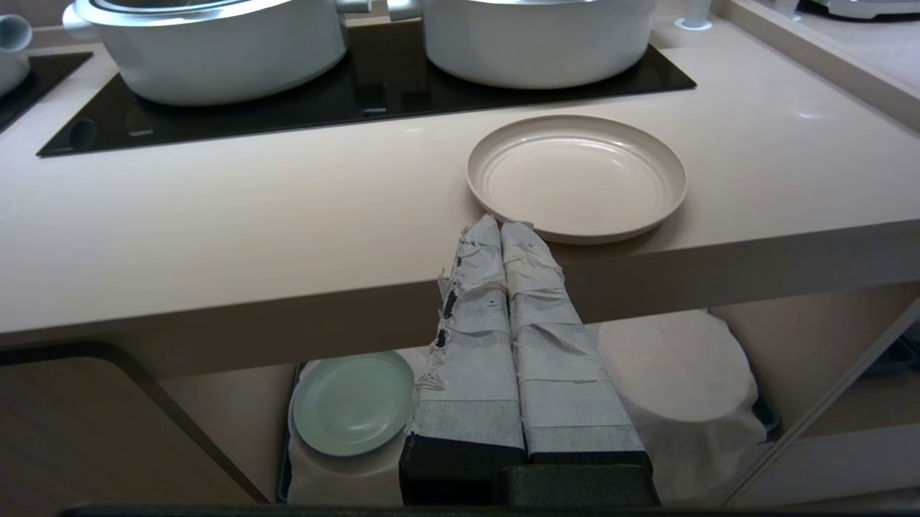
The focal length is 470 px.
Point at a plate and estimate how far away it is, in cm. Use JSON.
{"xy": [570, 173], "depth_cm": 46.8}
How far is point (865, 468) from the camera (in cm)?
90.6
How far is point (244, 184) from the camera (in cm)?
48.2
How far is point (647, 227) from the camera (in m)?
0.373
